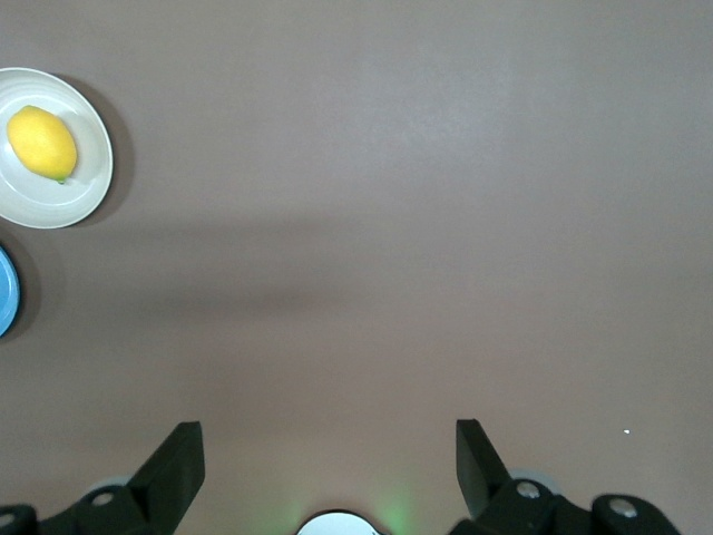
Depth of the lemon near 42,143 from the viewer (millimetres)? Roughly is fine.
503 millimeters
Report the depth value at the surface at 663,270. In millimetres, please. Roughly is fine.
610 millimeters
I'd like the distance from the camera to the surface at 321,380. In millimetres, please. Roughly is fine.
636 millimeters
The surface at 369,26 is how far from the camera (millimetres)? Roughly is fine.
539 millimeters
